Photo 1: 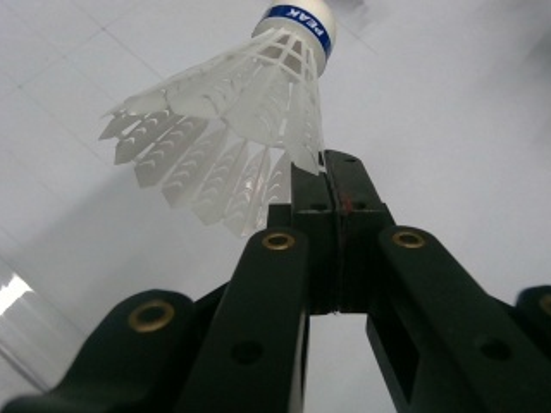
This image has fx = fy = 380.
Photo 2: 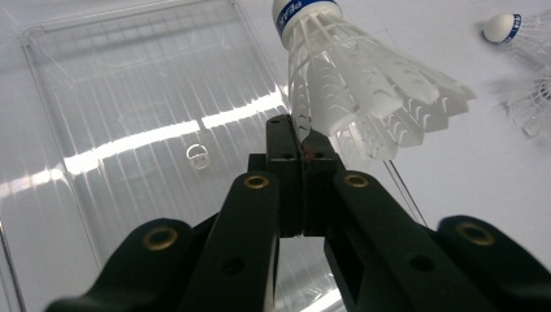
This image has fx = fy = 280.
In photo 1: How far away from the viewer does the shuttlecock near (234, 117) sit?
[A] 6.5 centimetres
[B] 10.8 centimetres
[B] 10.8 centimetres
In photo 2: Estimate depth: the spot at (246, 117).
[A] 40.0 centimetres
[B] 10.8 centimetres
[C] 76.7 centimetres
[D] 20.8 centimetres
[D] 20.8 centimetres
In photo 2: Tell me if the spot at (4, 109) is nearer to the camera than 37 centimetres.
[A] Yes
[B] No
[A] Yes
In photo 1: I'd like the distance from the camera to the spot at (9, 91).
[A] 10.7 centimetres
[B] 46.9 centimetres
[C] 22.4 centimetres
[C] 22.4 centimetres
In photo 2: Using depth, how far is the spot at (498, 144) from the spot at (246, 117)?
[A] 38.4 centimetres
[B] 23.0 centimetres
[B] 23.0 centimetres
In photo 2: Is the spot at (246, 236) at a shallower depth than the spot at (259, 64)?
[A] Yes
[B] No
[A] Yes
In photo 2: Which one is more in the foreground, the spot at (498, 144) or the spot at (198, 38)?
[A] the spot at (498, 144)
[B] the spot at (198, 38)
[B] the spot at (198, 38)
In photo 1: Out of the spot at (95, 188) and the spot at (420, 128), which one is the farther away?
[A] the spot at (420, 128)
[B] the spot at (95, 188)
[A] the spot at (420, 128)
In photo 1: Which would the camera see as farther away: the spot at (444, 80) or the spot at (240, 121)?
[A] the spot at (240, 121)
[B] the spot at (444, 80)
[B] the spot at (444, 80)
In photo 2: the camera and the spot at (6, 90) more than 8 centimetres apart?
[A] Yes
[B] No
[A] Yes
